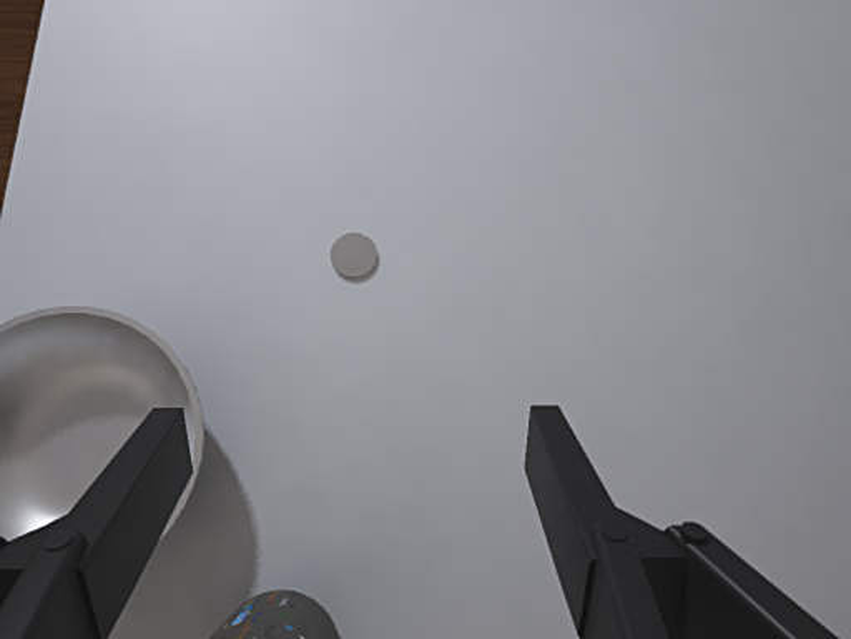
Q1. Forward gap along the gripper's axis between gripper tips and the coin? Tell me briefly.
A1. 15 centimetres or so.

Q2. to reach pixel [815, 526] the gripper should move how much each direction in its frame
Reply in plain English.
A2. 20 centimetres to the right, 10 centimetres down and 8 centimetres forward, relative to the hand.

Q3. Estimate the distance between the fingertips and the bowl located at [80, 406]. Tell me briefly.
A3. It measures 18 centimetres.

Q4. If I wanted my jaws lined up with the coin, how far would I slide sideways? Tell me briefly.
A4. Just about 1 centimetre to the left.

Q5. Pick whichever of pixel [793, 240] and pixel [579, 280] is closer to the fingertips. Tell me briefly.
A5. Pixel [579, 280] is closer.

